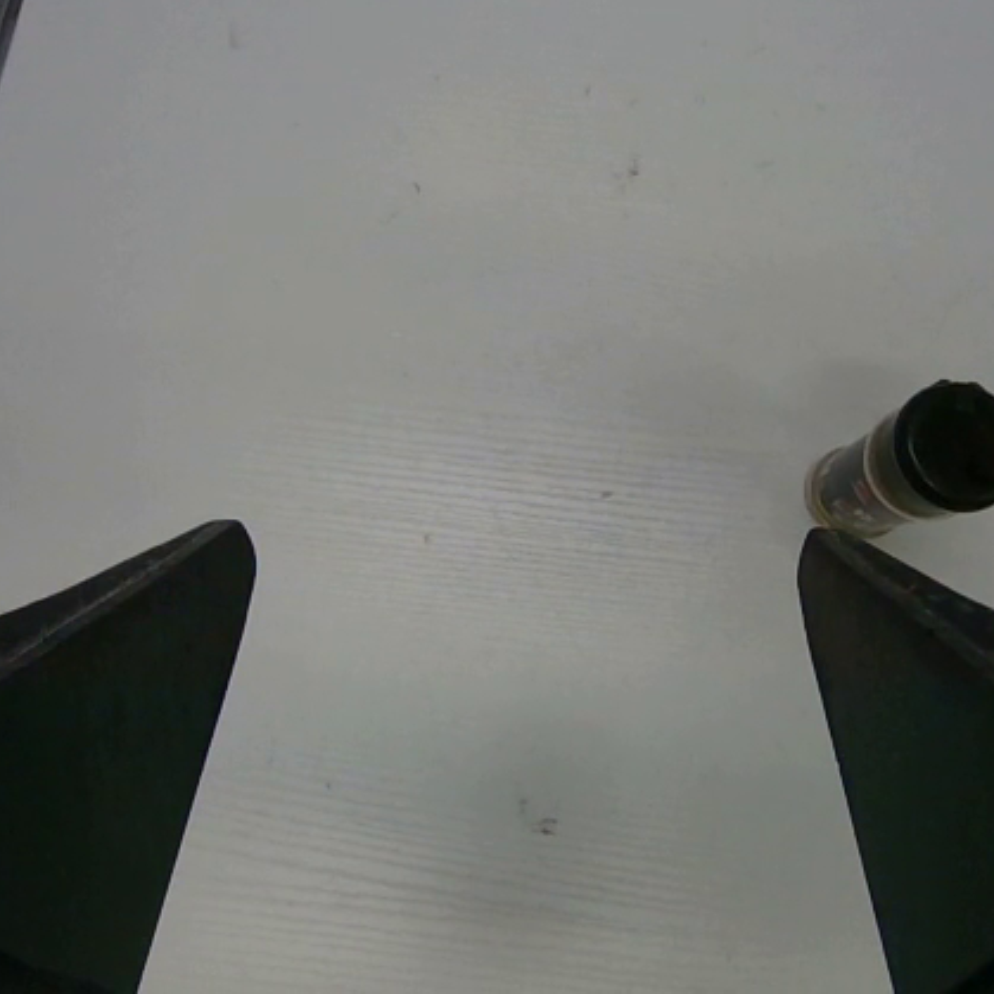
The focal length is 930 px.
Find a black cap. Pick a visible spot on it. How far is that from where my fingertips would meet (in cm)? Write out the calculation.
Where the fingertips would meet: at (525, 545), depth ≈ 14.9 cm
Black cap: at (957, 437), depth ≈ 28.1 cm
Forward = object depth − fingertip depth = 28.1 − 14.9 = 13.2 cm
Right of the fingertips ≈ 12.6 cm
Down from the fingertips ≈ -1.8 cm
Distance = √(forward² + right² + down²) = √(13.2² + 12.6² + (-1.8)²) = 18.3 cm
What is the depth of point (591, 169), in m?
0.409
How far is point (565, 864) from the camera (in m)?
0.349
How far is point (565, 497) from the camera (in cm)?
37.9
